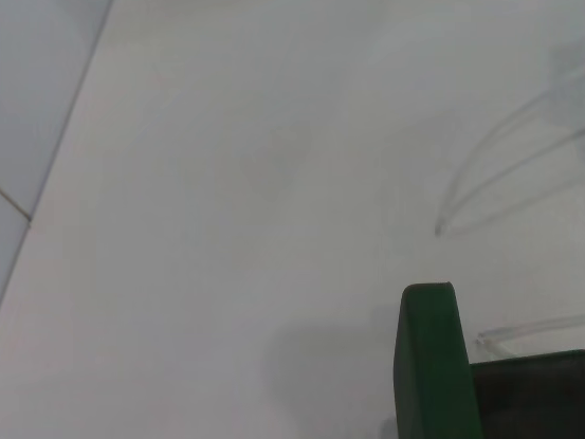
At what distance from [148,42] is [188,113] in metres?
0.119

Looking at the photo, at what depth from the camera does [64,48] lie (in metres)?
0.518

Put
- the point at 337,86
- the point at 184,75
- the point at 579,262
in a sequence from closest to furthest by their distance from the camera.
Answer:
the point at 579,262, the point at 337,86, the point at 184,75

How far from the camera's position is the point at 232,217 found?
398 millimetres

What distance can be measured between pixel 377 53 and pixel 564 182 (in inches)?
6.72

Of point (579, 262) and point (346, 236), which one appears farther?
point (346, 236)

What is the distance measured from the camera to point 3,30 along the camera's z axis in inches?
17.44

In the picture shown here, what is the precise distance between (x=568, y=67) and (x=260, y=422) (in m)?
0.265

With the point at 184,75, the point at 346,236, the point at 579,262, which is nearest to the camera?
the point at 579,262

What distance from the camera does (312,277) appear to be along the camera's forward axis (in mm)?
349

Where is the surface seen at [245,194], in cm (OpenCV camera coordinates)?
(-3.0, -1.6, 40.7)

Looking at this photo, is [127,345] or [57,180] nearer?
[127,345]

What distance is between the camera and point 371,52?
1.473 ft

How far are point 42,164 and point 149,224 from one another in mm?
117

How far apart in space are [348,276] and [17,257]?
0.237m

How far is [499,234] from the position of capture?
325 millimetres

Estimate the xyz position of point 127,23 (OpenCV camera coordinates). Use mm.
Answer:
(-151, -179, 590)

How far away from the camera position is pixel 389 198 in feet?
1.193

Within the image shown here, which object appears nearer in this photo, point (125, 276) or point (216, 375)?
point (216, 375)

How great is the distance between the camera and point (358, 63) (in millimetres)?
447

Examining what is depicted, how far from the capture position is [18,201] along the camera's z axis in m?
0.446

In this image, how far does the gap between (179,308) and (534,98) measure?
236mm

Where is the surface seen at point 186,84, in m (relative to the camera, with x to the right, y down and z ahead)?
(-0.083, -0.106, 0.505)
